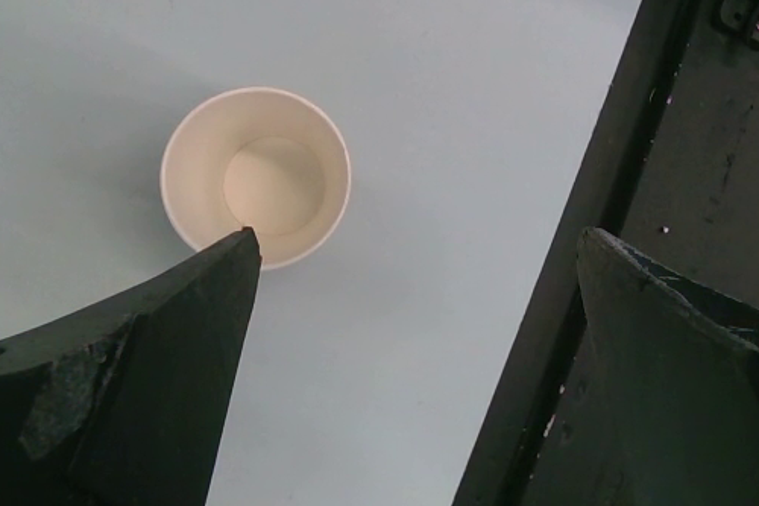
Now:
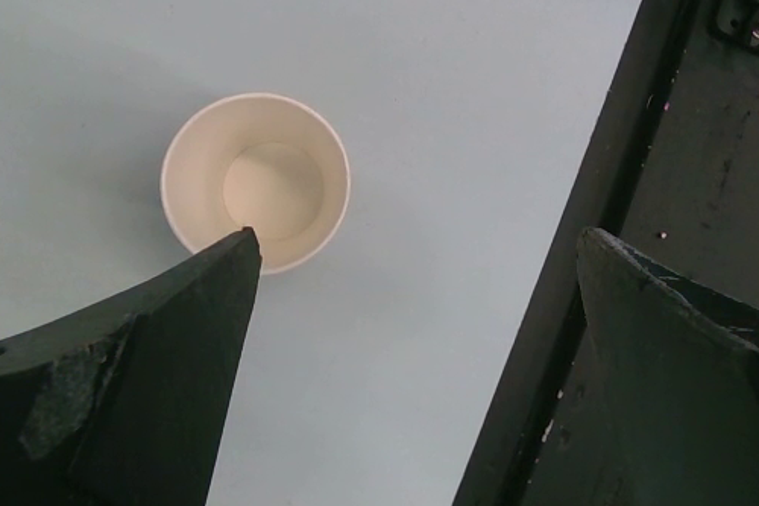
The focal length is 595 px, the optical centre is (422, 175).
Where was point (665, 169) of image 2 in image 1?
[668, 163]
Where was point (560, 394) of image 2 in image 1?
[562, 389]
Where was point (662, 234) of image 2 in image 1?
[664, 229]
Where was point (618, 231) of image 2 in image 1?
[619, 229]
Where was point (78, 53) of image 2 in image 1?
[77, 48]
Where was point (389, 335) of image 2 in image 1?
[390, 330]
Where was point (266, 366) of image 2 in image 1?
[267, 362]
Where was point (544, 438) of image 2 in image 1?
[545, 433]
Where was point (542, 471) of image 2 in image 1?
[544, 466]
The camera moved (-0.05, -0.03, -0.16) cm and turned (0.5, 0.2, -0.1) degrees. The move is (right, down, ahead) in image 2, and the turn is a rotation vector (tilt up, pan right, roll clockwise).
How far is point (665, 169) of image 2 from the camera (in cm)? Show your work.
Same point in image 1: (668, 163)
Lens distortion: small
With the camera's turn undone = (668, 163) rotated by (-0.5, -0.2, 0.1) degrees = (666, 169)
Shift in x = 666 - 665 = 1 px, too small to triangulate
Depth by eye ~ 41.4 cm
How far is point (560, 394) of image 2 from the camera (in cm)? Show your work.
Same point in image 1: (562, 389)
Lens distortion: small
With the camera's turn undone = (562, 389) rotated by (-0.5, -0.2, 0.1) degrees = (560, 395)
Shift in y = 395 - 394 = 1 px, too small to triangulate
Depth by eye ~ 39.0 cm
